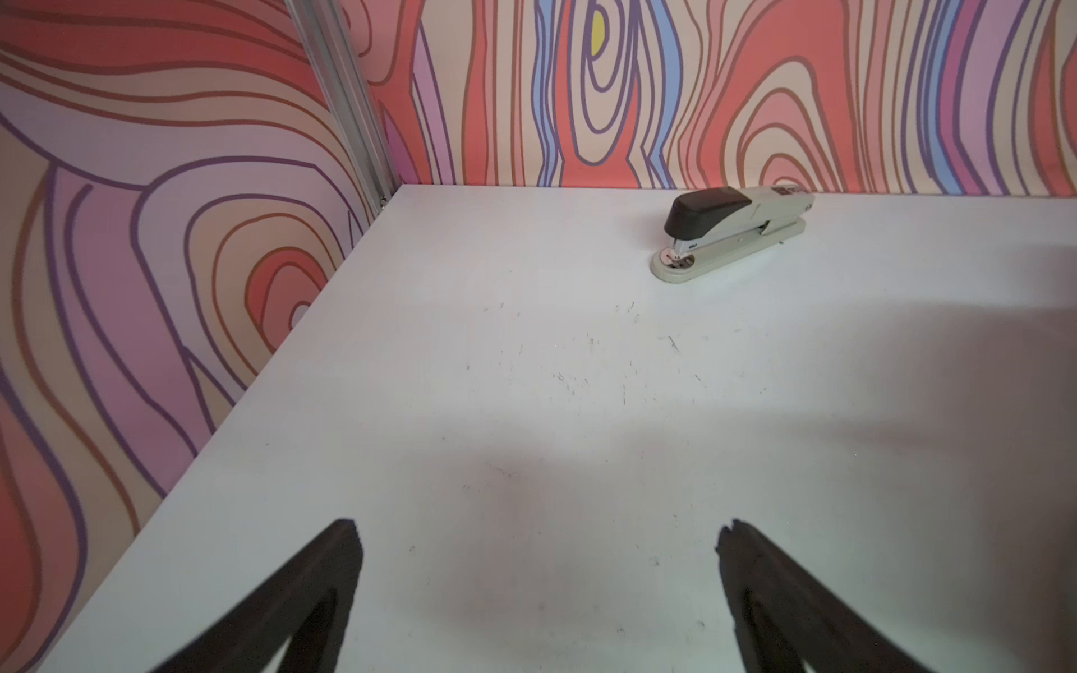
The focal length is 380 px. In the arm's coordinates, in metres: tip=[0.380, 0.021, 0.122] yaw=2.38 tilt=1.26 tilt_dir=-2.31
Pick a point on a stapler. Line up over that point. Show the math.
Stapler: at (733, 230)
Spot straight below the gripper: (556, 631)
Error right in the picture ~ 0.149 m
Error up in the picture ~ 0.232 m
Picture right, in the arm's axes = (cos(yaw), sin(yaw)) = (cos(2.38), sin(2.38)) = (-0.724, 0.690)
Picture up, in the arm's axes = (-sin(yaw), cos(yaw)) = (-0.690, -0.724)
Move = error right * picture right + error up * picture up = 0.149 * (-0.724, 0.690) + 0.232 * (-0.690, -0.724) = (-0.268, -0.065) m
New position = tip + move = (0.380, 0.021) + (-0.268, -0.065) = (0.112, -0.044) m
Length of the move = sqrt((-0.268)**2 + (-0.065)**2) = 0.276 m
Lined up before the move (within 0.02 m)? 0.276 >= 0.02, so no
